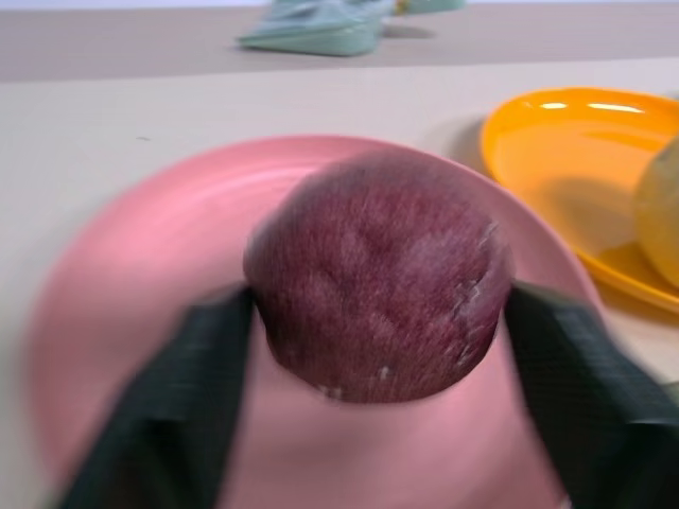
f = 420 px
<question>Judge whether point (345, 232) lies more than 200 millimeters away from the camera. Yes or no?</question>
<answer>No</answer>
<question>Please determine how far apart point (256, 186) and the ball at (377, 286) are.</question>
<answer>About 14.0 centimeters</answer>
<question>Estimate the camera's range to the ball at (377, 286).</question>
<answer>About 8.3 centimeters</answer>
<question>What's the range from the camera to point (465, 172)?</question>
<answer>About 20.3 centimeters</answer>
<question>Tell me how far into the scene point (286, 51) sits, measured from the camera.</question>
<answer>About 36.7 centimeters</answer>
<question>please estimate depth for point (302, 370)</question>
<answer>About 9.2 centimeters</answer>
